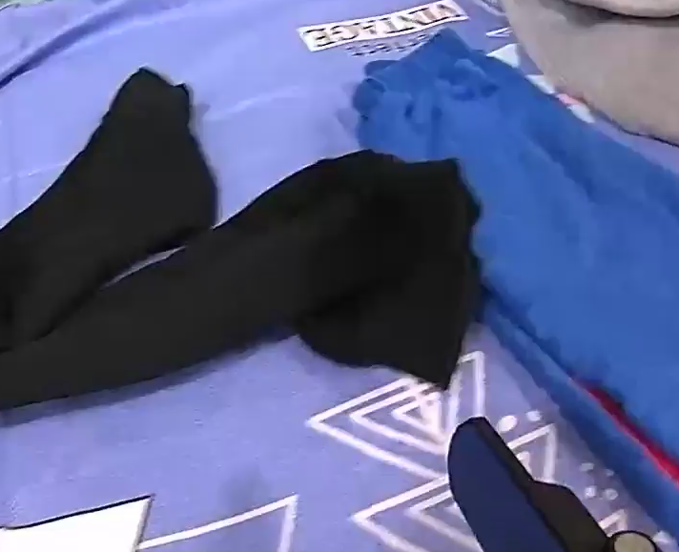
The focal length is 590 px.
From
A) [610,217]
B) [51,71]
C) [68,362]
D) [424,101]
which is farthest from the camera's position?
[51,71]

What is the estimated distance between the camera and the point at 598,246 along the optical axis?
0.312 metres

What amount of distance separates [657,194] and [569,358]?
0.150m

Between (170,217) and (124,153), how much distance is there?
75mm

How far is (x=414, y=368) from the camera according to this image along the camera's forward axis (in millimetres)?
246

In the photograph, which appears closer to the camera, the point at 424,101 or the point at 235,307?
the point at 235,307

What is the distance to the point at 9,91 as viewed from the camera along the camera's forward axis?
47.4 cm

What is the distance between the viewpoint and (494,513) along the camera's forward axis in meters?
0.098

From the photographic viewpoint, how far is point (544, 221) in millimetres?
329

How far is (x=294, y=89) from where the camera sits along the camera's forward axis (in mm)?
459

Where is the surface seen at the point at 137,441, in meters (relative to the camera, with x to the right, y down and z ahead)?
(-0.089, 0.076, 0.246)

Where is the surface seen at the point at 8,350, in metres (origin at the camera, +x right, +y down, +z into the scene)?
(-0.171, 0.041, 0.270)

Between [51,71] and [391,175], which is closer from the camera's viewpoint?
[391,175]

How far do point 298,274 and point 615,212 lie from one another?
0.656 ft

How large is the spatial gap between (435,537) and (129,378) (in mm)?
157

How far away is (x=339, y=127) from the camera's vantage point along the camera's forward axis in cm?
42.3

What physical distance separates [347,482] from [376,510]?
0.058 feet

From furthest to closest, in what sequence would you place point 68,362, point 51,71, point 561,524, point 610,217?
point 51,71 > point 610,217 > point 68,362 > point 561,524

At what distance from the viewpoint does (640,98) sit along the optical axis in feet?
1.312

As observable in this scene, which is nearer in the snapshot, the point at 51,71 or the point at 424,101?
the point at 424,101

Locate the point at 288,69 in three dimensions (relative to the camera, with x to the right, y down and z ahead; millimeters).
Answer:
(-39, -176, 478)

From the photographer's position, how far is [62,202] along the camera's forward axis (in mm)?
359

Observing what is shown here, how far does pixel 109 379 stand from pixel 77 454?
0.129ft
